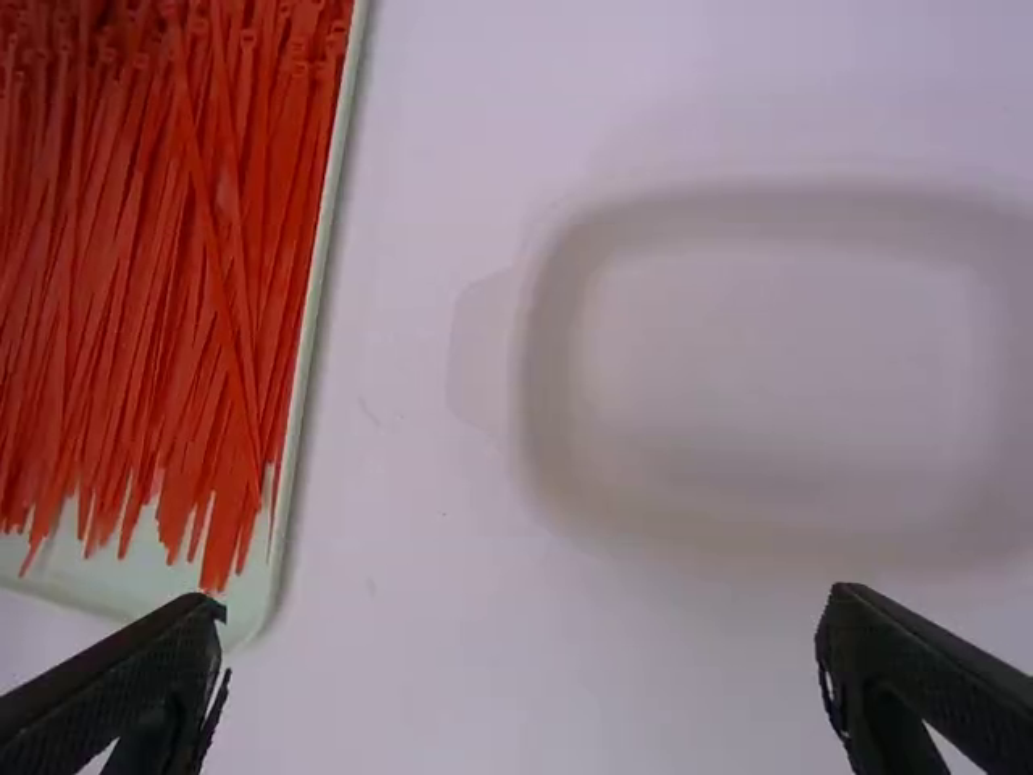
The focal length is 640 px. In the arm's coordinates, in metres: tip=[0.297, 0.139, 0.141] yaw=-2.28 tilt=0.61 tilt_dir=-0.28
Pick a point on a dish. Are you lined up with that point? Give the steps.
Dish: pixel (773, 372)
Where the gripper would land if lowered straight down: (643, 517)
Gap right in the image ≈ 0.053 m
Gap up in the image ≈ 0.058 m
Image right, in the arm's axes = (cos(yaw), sin(yaw)) = (cos(-2.28), sin(-2.28)) = (-0.651, -0.759)
Image up, in the arm's axes = (-sin(yaw), cos(yaw)) = (0.759, -0.651)
Move = gap right × image right + gap up × image up = 0.053 × (-0.651, -0.759) + 0.058 × (0.759, -0.651) = (0.010, -0.078) m
Goal = tip + move = (0.297, 0.139) + (0.010, -0.078) = (0.307, 0.061) m
Distance to move = √(0.010² + (-0.078)²) = 0.079 m
Lined up (within 0.02 m)? 0.079 ≥ 0.02, so no
